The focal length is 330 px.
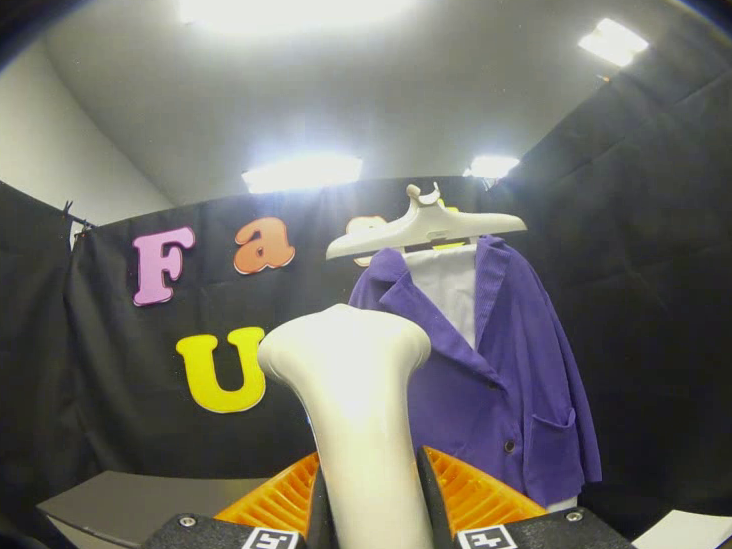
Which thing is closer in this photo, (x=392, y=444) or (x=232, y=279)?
(x=392, y=444)

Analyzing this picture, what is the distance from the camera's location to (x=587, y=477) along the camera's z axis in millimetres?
378

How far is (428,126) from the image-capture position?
2680mm

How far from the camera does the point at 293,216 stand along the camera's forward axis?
1.229m

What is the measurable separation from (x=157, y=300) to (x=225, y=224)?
1.362ft

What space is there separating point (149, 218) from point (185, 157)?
1.805m

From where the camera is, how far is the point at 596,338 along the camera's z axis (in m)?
0.804

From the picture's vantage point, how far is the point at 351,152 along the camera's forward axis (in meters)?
2.979

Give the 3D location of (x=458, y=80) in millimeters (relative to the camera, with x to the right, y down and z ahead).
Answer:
(683, -1766, 2057)

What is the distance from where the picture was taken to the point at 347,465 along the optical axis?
0.333 feet

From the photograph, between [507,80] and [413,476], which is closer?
[413,476]

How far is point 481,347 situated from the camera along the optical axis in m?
0.476

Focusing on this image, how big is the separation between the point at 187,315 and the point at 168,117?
2007 millimetres

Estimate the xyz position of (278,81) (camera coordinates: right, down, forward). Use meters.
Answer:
(-0.633, -1.614, 1.909)

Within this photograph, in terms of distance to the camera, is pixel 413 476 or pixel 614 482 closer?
pixel 413 476

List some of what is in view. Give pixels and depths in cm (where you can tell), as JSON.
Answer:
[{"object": "white garment steamer", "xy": [359, 408], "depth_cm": 12.3}, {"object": "purple jacket", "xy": [508, 377], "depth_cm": 45.2}, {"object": "white hanger", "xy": [426, 227]}]

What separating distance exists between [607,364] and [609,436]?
272 millimetres

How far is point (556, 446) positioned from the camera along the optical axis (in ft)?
1.285
